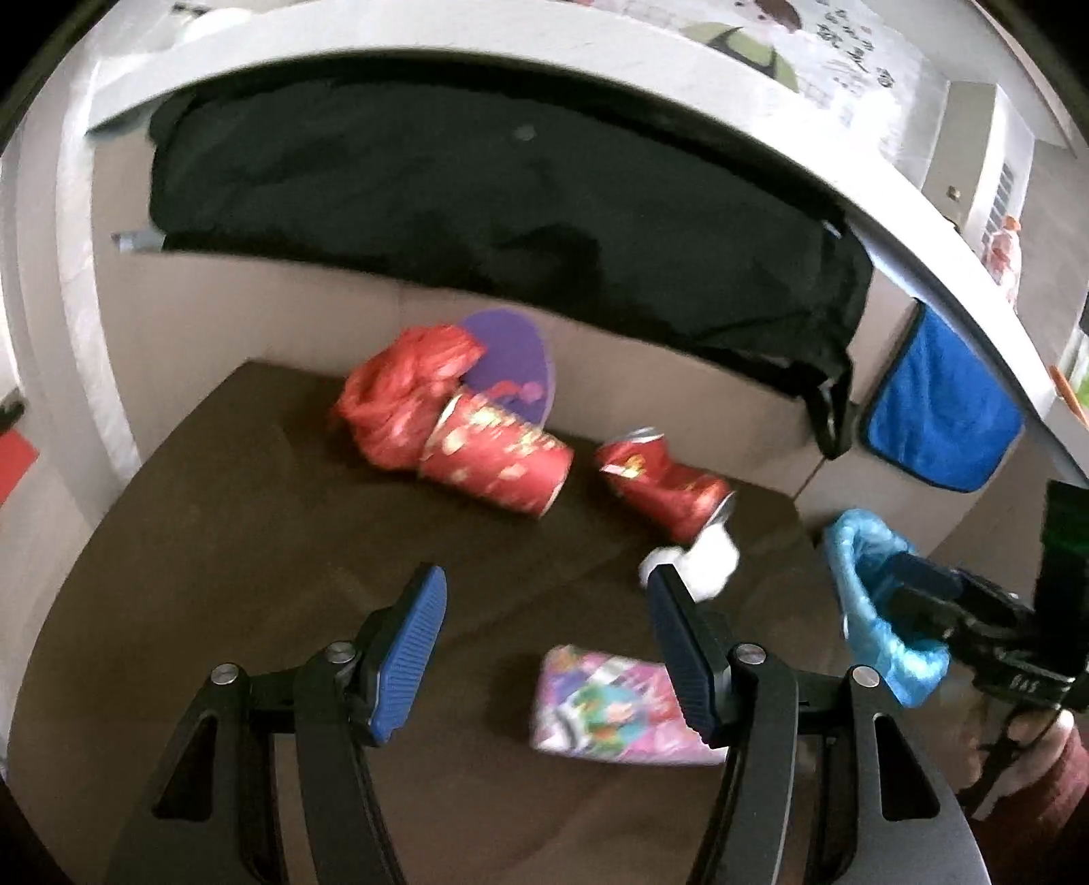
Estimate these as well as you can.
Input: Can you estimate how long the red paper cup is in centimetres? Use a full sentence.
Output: The real-world length of the red paper cup comes to approximately 8.5 centimetres.
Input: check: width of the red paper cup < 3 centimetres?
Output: No.
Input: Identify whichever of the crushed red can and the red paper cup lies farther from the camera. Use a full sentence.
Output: Ranking the crushed red can and the red paper cup by depth, the farther comes out as the crushed red can.
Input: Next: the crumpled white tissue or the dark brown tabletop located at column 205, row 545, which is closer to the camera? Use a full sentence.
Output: Looking at the crumpled white tissue and the dark brown tabletop, what sits nearer the lens is the dark brown tabletop.
